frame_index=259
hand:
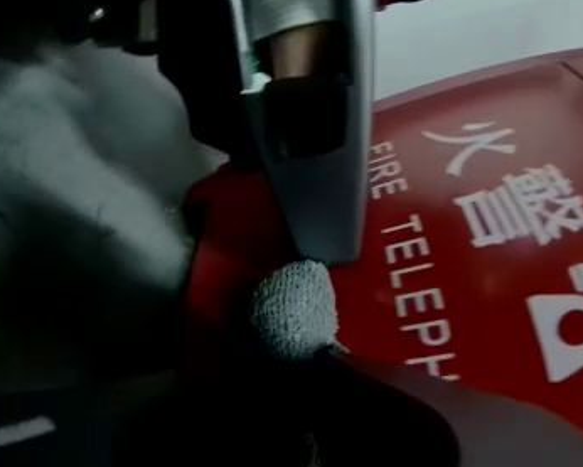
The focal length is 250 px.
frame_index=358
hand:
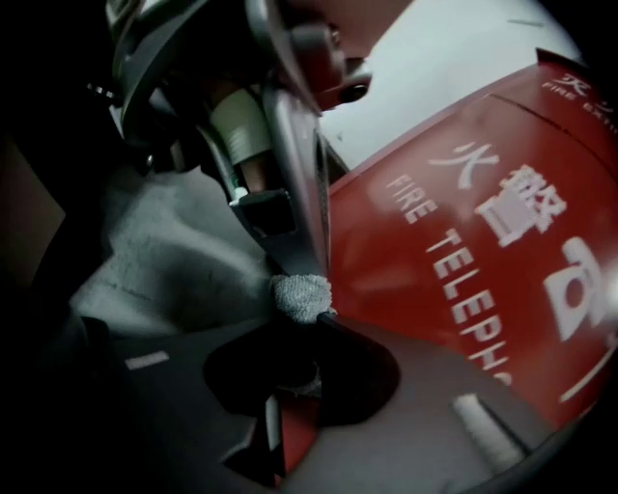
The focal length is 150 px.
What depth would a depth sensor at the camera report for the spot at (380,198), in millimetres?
123 mm.
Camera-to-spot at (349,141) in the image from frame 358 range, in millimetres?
319 mm.
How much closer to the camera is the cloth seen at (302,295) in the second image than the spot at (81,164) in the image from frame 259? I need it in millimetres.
68 mm.
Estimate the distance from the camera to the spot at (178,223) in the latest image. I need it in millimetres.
132 mm.
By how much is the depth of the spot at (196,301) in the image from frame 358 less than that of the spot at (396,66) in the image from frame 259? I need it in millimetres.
248 mm.
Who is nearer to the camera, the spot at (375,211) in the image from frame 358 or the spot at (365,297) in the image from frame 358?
The spot at (365,297) in the image from frame 358.
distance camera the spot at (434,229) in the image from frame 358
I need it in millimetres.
87 mm.
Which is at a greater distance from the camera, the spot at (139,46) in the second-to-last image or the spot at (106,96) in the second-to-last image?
The spot at (106,96) in the second-to-last image.
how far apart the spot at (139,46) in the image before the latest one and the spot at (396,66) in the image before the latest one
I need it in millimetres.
431 mm.
